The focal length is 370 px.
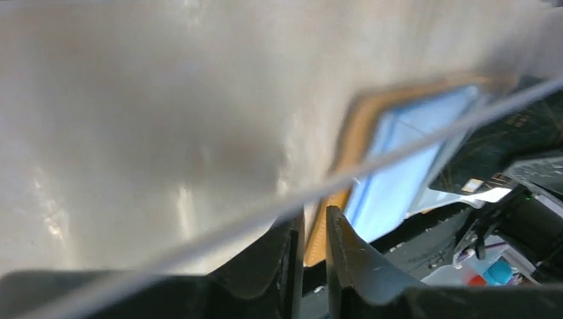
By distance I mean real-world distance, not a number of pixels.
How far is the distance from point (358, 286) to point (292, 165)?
3.03 inches

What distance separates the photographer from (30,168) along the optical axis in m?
0.089

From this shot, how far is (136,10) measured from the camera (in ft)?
0.261

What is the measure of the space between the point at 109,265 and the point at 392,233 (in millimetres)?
222

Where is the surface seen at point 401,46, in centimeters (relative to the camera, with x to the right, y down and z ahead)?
(4.5, -4.2, 13.4)

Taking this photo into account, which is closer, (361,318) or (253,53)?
(361,318)

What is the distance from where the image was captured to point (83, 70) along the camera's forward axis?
0.267 feet

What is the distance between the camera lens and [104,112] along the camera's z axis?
0.295 feet

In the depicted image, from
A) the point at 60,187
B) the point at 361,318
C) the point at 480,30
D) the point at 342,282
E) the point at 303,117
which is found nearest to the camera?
the point at 361,318

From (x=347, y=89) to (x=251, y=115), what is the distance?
39 millimetres

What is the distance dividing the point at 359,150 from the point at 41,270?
12.0 cm

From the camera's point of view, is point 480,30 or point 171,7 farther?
point 480,30

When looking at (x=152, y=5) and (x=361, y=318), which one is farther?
(x=152, y=5)

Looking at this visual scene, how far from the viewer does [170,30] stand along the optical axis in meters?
0.086

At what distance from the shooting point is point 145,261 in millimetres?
131

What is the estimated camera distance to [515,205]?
0.390 m

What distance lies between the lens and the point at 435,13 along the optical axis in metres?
0.133

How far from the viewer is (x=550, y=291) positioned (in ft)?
0.102

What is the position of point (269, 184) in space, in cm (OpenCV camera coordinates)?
(-0.4, 1.0, 14.3)

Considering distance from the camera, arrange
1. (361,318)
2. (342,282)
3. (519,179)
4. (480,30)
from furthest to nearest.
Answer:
(519,179)
(480,30)
(342,282)
(361,318)

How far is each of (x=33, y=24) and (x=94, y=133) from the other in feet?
0.090

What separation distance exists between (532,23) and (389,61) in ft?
0.347

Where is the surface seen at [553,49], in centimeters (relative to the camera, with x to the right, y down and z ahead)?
(17.2, -7.0, 21.8)
